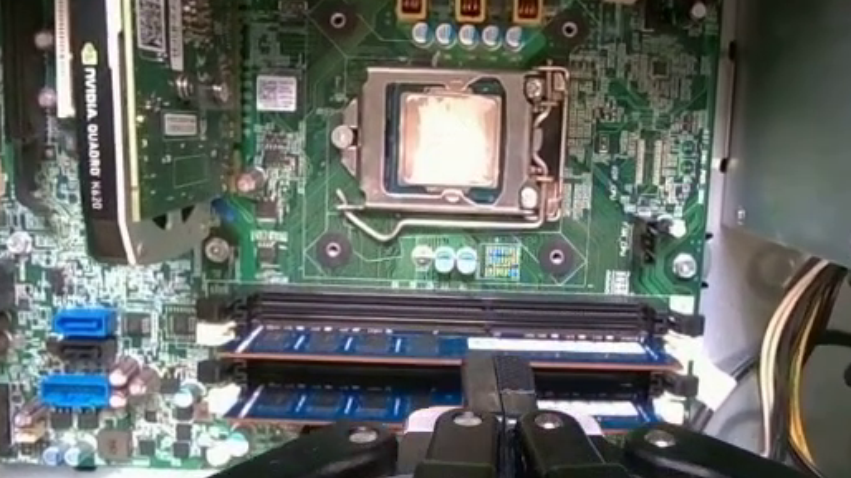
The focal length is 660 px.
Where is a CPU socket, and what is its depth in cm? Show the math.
Location: (454, 143)
Edges: (342, 154), (563, 152)
Size in pixels = sqrt((563 - 342)**2 + (154 - 152)**2) = 221 px
True size ~ 7.3 cm
Depth = focal length * true size / size in pixels = 660 * 7.3 / 221 = 21.8 cm
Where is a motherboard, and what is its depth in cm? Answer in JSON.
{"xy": [355, 55], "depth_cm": 21.2}
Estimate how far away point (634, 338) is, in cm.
21.5
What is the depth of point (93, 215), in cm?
15.0
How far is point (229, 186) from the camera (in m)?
0.203
